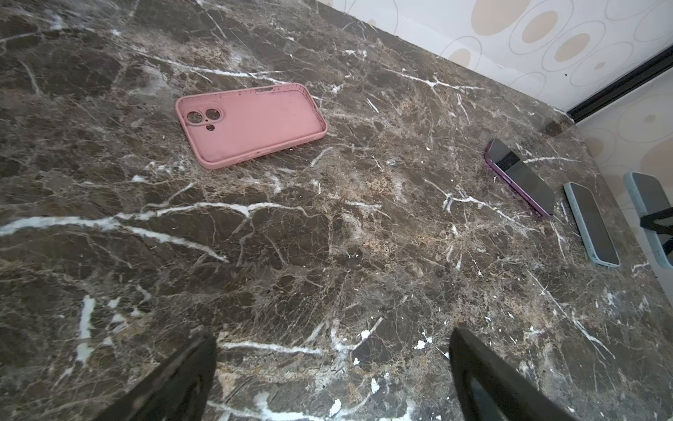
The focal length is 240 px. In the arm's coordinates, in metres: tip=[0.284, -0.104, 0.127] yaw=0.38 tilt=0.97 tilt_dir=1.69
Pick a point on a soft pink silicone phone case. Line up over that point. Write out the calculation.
Soft pink silicone phone case: pixel (270, 119)
Where the gripper would land: (279, 340)
Error right in the image ≈ -0.032 m
Error up in the image ≈ 0.211 m
Image right, in the arm's axes = (cos(yaw), sin(yaw)) = (cos(0.38), sin(0.38)) = (0.929, 0.371)
Image up, in the arm's axes = (-sin(yaw), cos(yaw)) = (-0.371, 0.929)
Move = error right × image right + error up × image up = -0.032 × (0.929, 0.371) + 0.211 × (-0.371, 0.929) = (-0.108, 0.184) m
New position = tip + move = (0.284, -0.104) + (-0.108, 0.184) = (0.176, 0.080) m
Distance to move = √((-0.108)² + 0.184²) = 0.213 m
Lined up before the move (within 0.02 m)? 0.213 ≥ 0.02, so no
